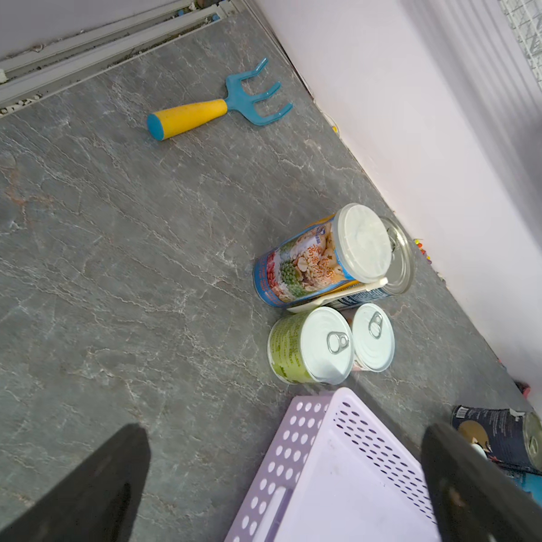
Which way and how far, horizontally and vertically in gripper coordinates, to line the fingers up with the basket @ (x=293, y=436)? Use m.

right by 0.014 / down by 0.186

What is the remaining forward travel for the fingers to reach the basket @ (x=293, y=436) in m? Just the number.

0.134

